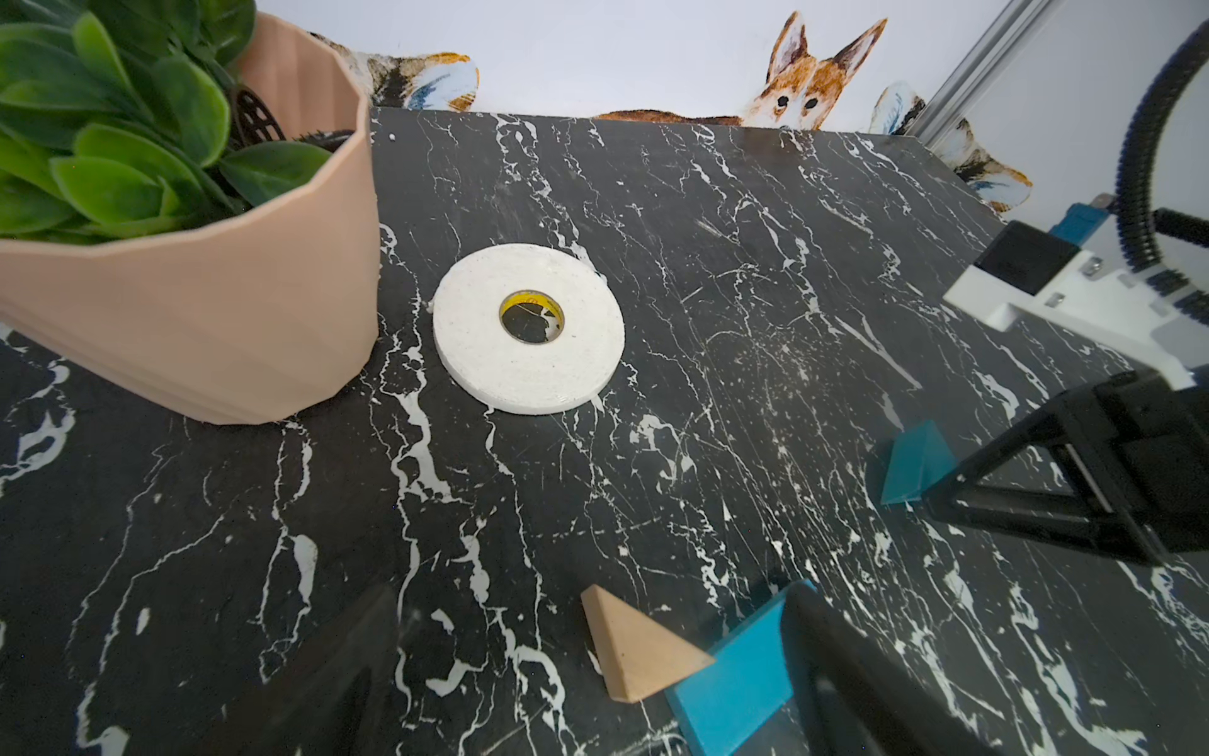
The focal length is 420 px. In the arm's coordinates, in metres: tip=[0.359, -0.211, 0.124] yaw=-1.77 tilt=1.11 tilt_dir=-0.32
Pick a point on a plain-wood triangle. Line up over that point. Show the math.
Plain-wood triangle: pixel (638, 647)
Where the gripper would land: (528, 650)
Error right in the picture ~ 0.041 m
Error up in the picture ~ -0.001 m
Picture right, in the arm's axes = (cos(yaw), sin(yaw)) = (cos(-1.77), sin(-1.77)) = (-0.198, -0.980)
Picture up, in the arm's axes = (-sin(yaw), cos(yaw)) = (0.980, -0.198)
Move = error right * picture right + error up * picture up = 0.041 * (-0.198, -0.980) + (-0.001) * (0.980, -0.198) = (-0.009, -0.040) m
Goal = tip + move = (0.359, -0.211) + (-0.009, -0.040) = (0.350, -0.251) m
Length of the move = sqrt((-0.009)**2 + (-0.040)**2) = 0.041 m
Lined up before the move (within 0.02 m)? 0.041 >= 0.02, so no
